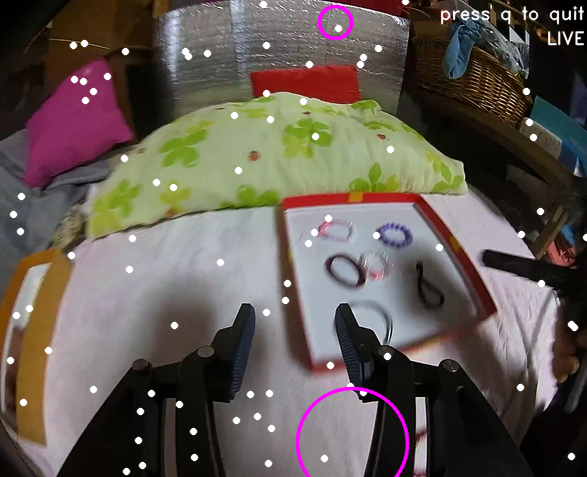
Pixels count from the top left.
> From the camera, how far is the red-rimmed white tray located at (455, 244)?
295 mm
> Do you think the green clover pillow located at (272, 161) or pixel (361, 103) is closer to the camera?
the green clover pillow located at (272, 161)
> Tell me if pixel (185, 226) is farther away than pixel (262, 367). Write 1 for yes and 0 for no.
1
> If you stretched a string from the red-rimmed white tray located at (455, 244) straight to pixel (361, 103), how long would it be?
541 mm
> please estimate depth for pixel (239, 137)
352 mm
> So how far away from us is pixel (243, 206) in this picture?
384 mm
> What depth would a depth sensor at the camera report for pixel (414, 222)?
358 mm
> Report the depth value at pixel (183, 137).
350 mm
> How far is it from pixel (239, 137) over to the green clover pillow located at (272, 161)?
78 mm
